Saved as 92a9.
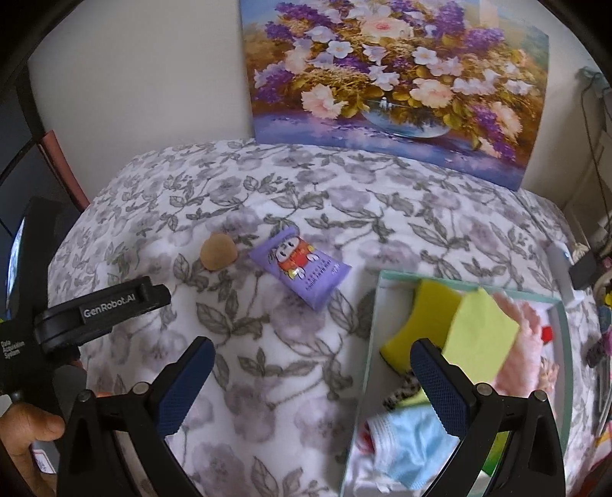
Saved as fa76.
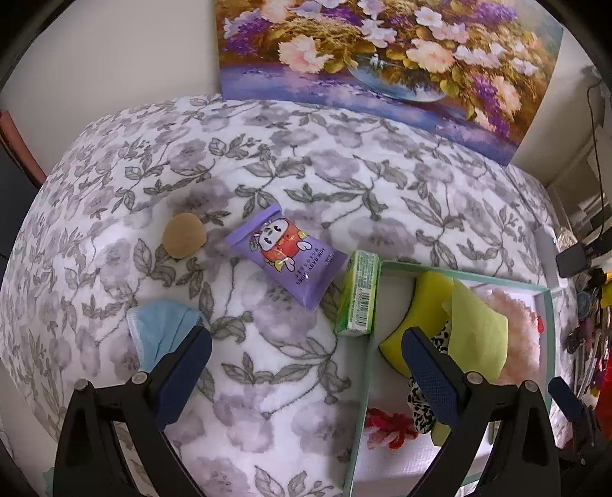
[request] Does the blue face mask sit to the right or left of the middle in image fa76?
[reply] Left.
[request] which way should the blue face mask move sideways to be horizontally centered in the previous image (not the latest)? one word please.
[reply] Left.
